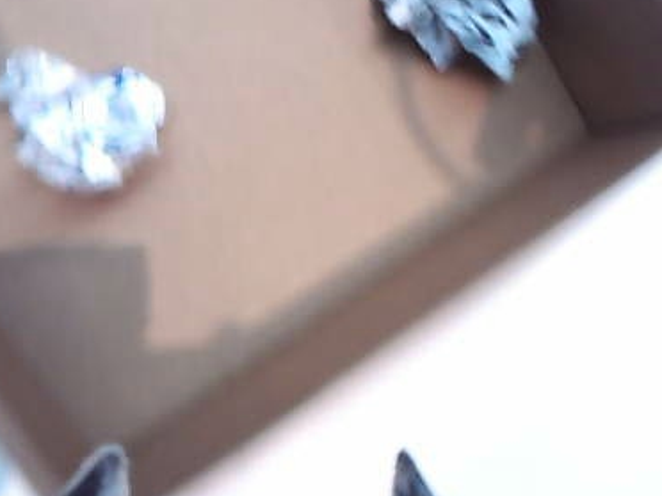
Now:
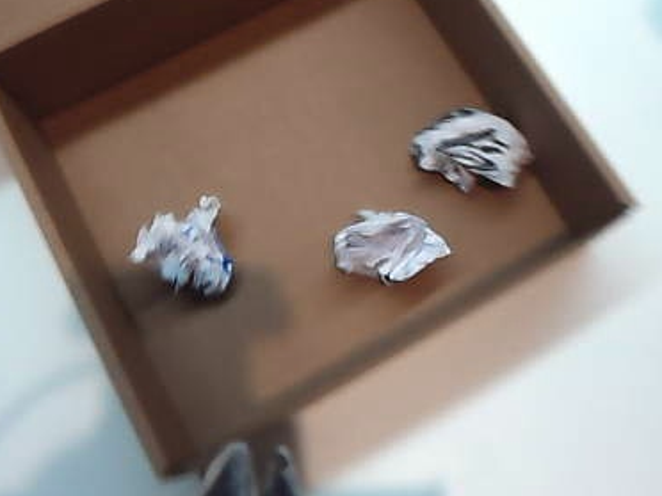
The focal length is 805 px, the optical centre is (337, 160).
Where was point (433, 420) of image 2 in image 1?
[406, 363]
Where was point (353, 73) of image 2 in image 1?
out of view
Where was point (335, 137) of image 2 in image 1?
out of view
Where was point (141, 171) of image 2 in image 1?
out of view
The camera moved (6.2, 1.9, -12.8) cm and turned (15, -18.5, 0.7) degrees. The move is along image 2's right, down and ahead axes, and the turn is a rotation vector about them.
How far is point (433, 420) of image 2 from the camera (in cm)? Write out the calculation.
Same point in image 1: (406, 363)
Lens distortion: small
Corrected for the turn = (406, 363) rotated by (-15, 18.5, -0.7) degrees = (717, 640)
Disparity in x = 717 - 433 = 284 px
Pixels from centre = 717 - 337 = 380 px
Depth = (focal length * move right - pixels from centre * move ahead) / disparity = (805 * 6.2 - 380 * (-12.8)) / 284 = (4991 - (-4864)) / 284 = 9855 / 284 = 34.7 cm
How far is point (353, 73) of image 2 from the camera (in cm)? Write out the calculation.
Same point in image 1: out of view, so can't triangulate
Estimated depth ~ 39.1 cm
